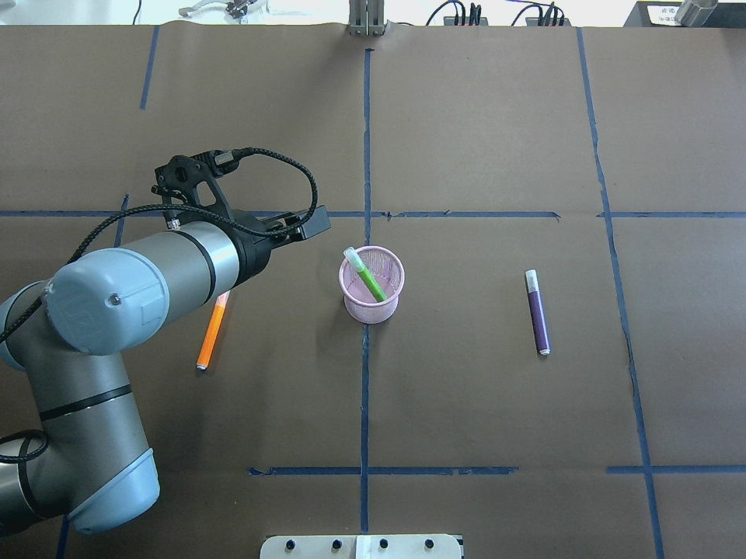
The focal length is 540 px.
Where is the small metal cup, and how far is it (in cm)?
(694, 13), 107.6 cm
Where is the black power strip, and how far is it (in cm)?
(459, 18), 113.3 cm
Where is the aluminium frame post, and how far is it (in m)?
(366, 17), 0.992 m
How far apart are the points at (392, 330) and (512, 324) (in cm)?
18.3
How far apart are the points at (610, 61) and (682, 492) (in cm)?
75.2
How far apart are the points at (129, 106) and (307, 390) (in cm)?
60.9
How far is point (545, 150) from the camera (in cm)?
94.3
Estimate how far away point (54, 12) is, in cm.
118.9
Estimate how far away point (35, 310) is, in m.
0.44
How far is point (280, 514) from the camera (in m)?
0.73
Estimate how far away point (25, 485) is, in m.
0.44
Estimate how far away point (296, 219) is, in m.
0.57
